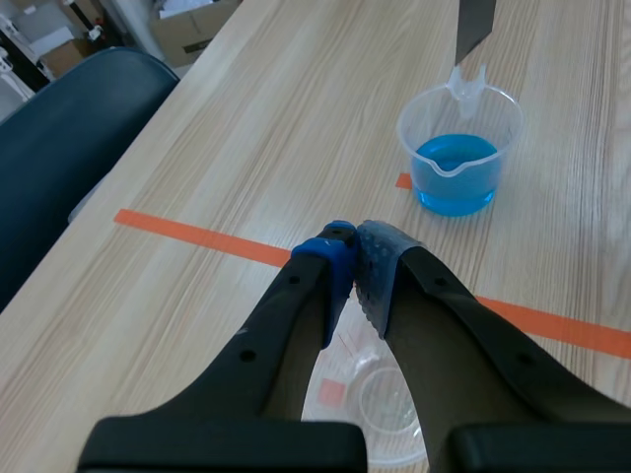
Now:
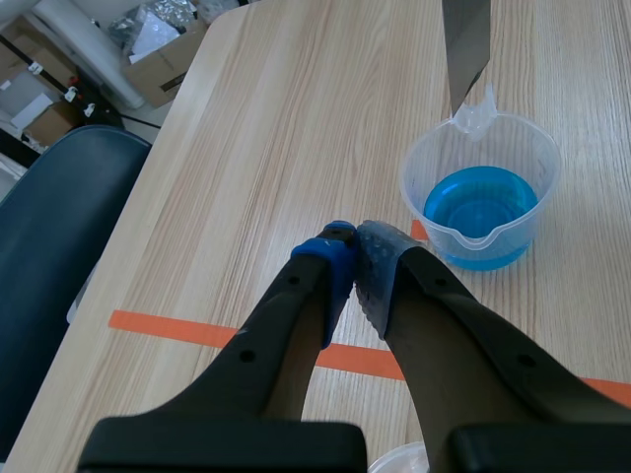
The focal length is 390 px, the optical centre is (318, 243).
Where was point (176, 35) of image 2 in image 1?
[210, 2]
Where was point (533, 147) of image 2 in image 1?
[506, 116]
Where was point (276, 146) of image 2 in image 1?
[295, 98]
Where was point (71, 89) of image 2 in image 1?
[97, 27]
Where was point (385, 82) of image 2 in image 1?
[400, 63]
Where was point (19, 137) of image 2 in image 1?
[34, 62]
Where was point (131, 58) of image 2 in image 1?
[161, 13]
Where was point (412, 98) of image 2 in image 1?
[421, 79]
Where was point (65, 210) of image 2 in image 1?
[90, 118]
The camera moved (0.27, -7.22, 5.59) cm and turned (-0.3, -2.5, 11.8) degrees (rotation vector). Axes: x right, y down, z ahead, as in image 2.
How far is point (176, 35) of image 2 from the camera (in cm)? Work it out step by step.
In image 1: (210, 2)
Lens distortion: small
Without the rotation = (210, 2) rotated by (0.3, 2.5, -11.8) degrees = (181, 28)
Shift in y = 28 - 35 = -7 px, too small to triangulate
Estimated depth: about 196.0 cm
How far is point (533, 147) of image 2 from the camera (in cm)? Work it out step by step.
In image 1: (506, 116)
Lens distortion: small
Without the rotation = (506, 116) rotated by (0.3, 2.5, -11.8) degrees = (497, 73)
Shift in y = 73 - 147 = -74 px
Pixels from centre = 73 - 243 = -170 px
Depth = (focal length * move down - pixels from centre * move ahead) / shift = (390 * (-7.22) - (-170) * 5.59) / (-74) = (-2815.8 - (-950.3)) / (-74) = -1865.5 / (-74) = 25.2 cm
